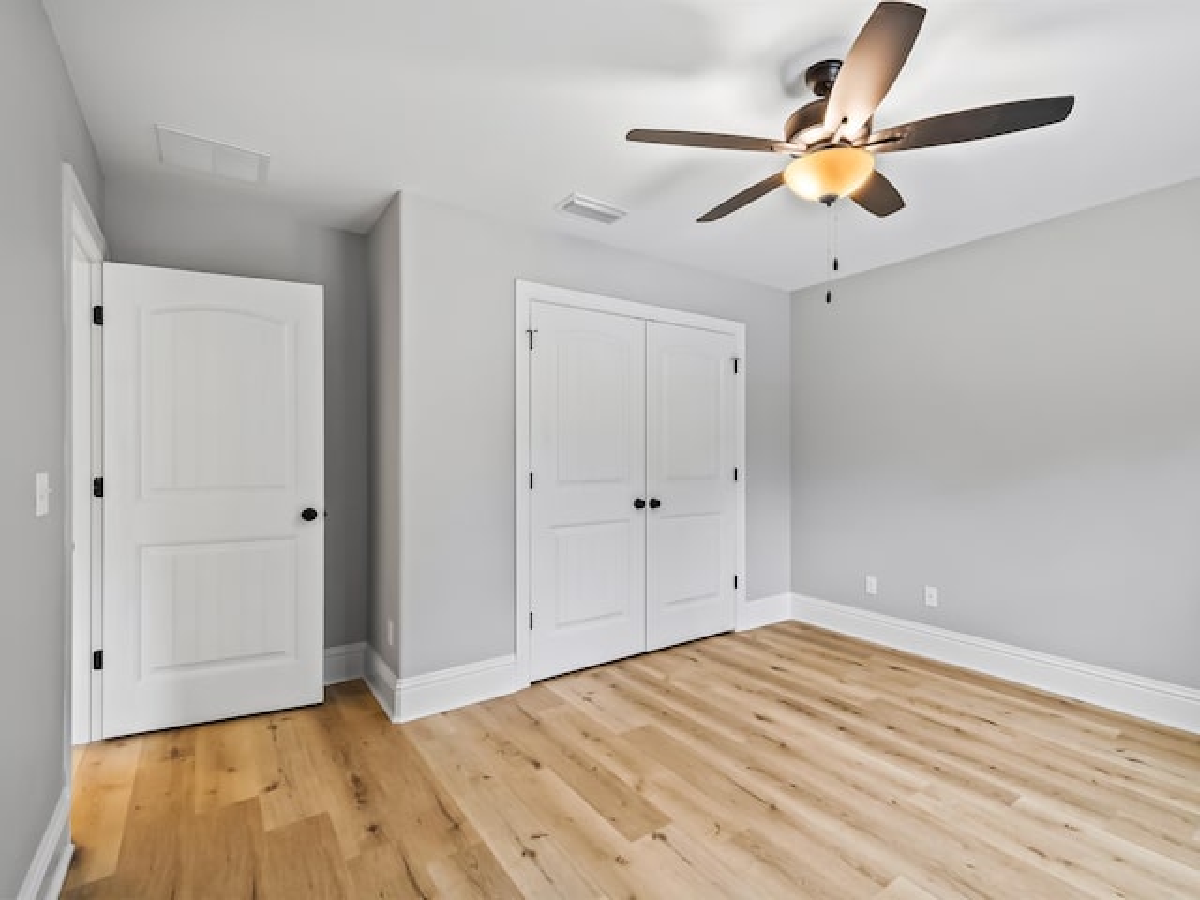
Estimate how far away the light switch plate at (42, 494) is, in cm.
164.6
